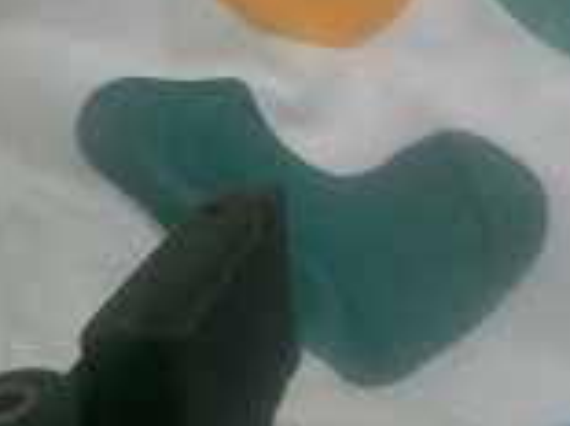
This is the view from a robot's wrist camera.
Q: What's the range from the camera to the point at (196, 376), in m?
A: Its depth is about 0.074 meters.
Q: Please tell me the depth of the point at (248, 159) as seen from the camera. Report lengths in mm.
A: Estimated at 211 millimeters.
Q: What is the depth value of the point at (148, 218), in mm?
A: It's roughly 204 millimeters from the lens.
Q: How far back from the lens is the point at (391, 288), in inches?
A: Estimated at 7.5 inches.
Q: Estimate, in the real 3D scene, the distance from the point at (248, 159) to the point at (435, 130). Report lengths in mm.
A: Roughly 51 millimeters.
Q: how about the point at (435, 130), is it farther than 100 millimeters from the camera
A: Yes.
